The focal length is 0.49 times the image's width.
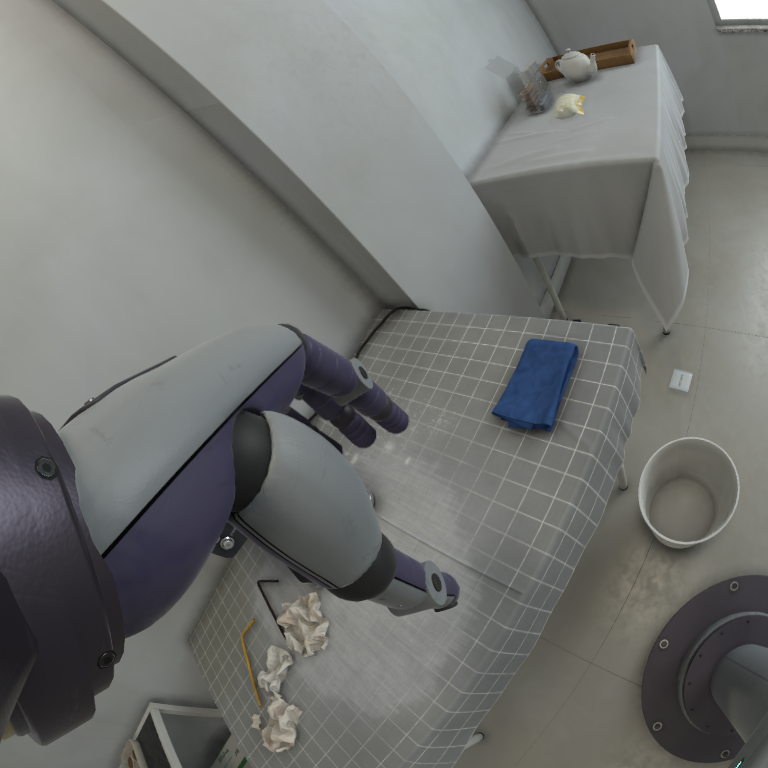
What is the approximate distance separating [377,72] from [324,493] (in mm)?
947

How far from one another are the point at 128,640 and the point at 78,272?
83.7cm

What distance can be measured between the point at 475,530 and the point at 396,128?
2.739 feet

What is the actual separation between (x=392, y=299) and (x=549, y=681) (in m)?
1.184

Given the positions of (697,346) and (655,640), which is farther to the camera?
(697,346)

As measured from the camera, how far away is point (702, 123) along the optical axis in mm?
1214

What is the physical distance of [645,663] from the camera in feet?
2.181

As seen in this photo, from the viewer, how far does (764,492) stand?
0.671 meters

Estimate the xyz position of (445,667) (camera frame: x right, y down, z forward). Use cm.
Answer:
(8.1, 37.5, 40.0)

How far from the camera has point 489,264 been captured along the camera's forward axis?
1021 millimetres

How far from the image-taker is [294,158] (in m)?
0.608

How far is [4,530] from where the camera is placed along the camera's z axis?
2.5 cm

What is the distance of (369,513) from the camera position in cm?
9.6

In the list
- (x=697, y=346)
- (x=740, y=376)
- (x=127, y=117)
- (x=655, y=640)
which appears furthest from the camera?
(x=697, y=346)

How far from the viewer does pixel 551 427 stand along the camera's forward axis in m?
0.500

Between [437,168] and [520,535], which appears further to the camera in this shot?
[437,168]

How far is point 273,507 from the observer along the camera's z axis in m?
0.077

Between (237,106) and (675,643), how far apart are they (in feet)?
5.142

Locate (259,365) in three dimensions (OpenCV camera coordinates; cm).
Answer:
(-3.3, -0.5, 9.6)

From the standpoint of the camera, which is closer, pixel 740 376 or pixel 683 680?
pixel 683 680

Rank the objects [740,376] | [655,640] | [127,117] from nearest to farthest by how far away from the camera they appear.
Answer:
[127,117], [655,640], [740,376]

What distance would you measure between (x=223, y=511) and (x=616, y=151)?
3.577 ft

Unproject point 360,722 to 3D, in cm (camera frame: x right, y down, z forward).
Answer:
(-3.5, 50.3, 40.4)
